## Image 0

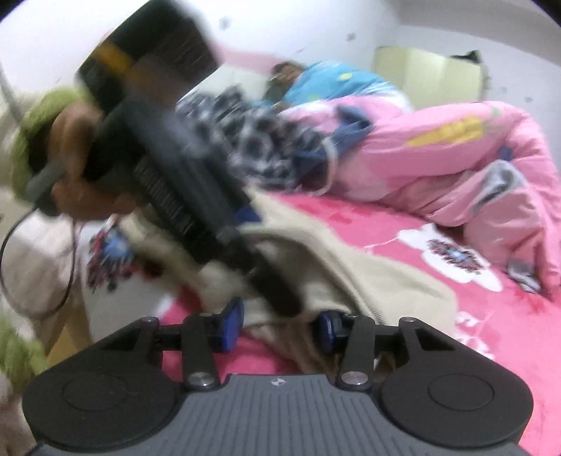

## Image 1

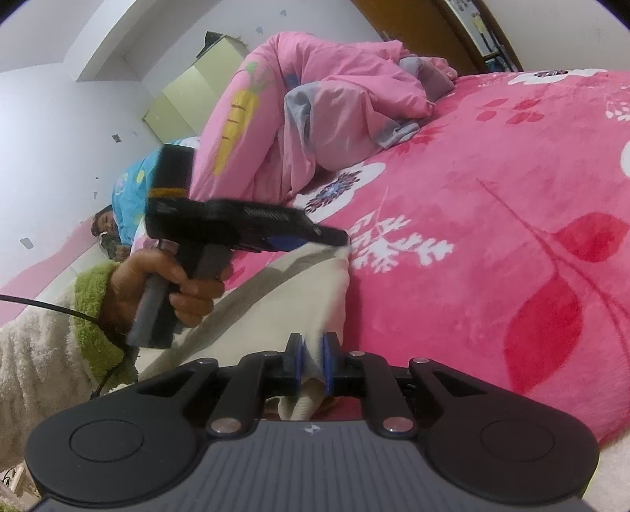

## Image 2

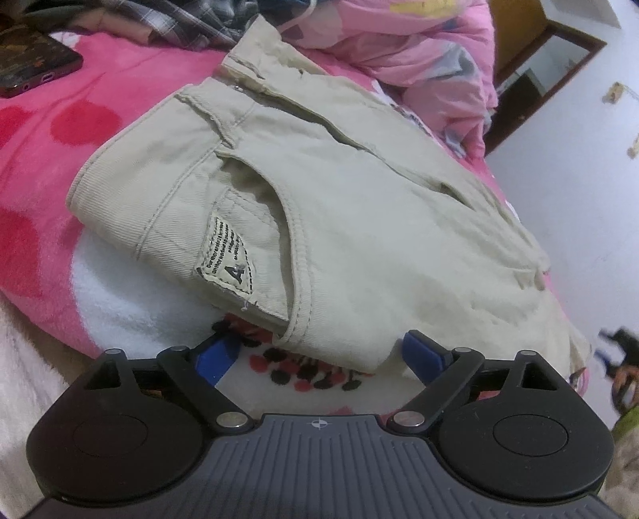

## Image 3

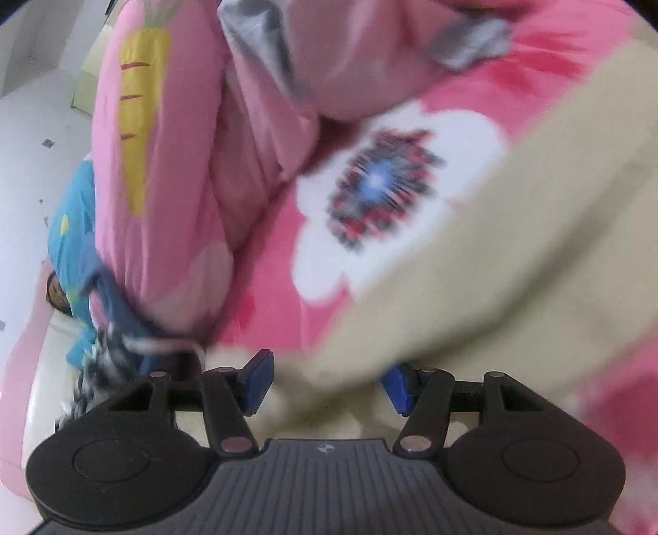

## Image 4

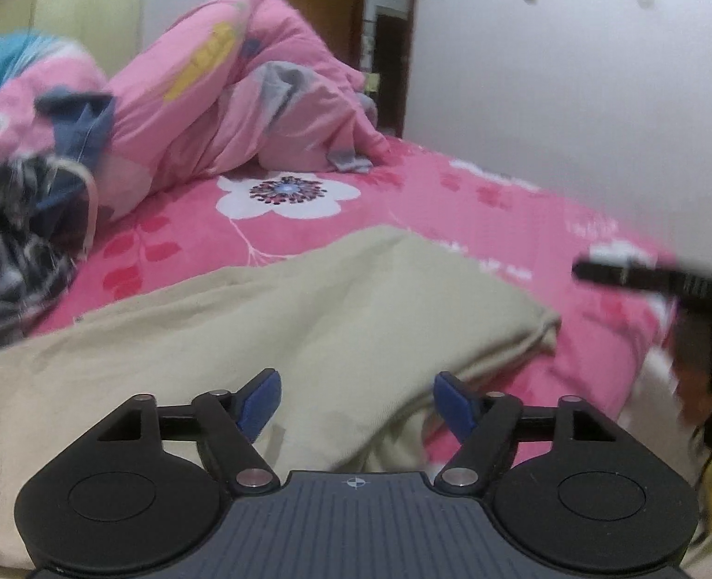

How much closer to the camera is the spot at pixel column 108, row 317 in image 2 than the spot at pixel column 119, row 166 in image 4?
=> 26.1 cm
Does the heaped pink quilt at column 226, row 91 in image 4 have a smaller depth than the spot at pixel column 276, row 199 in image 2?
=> No
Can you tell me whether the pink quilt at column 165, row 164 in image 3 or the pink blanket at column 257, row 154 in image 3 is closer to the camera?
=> The pink quilt
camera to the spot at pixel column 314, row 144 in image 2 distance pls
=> 22.1 cm
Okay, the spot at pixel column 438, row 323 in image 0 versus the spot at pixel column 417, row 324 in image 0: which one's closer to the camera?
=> The spot at pixel column 417, row 324 in image 0
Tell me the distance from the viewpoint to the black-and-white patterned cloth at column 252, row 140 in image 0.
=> 51.8 cm
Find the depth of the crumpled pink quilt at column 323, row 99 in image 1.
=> 54.4 cm
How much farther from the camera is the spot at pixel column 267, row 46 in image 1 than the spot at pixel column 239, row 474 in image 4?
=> 64.4 cm
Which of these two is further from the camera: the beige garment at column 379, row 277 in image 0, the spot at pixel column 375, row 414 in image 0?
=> The beige garment at column 379, row 277 in image 0
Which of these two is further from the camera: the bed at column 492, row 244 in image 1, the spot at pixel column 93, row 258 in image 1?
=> The spot at pixel column 93, row 258 in image 1
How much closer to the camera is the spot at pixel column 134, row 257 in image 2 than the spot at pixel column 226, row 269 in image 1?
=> 16.3 cm
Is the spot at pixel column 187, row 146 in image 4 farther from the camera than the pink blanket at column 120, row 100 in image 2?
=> Yes
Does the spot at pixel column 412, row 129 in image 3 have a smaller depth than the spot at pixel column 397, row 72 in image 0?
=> Yes
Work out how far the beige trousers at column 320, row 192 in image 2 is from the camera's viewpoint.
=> 18.8 cm
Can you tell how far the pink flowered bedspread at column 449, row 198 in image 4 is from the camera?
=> 60.8 cm
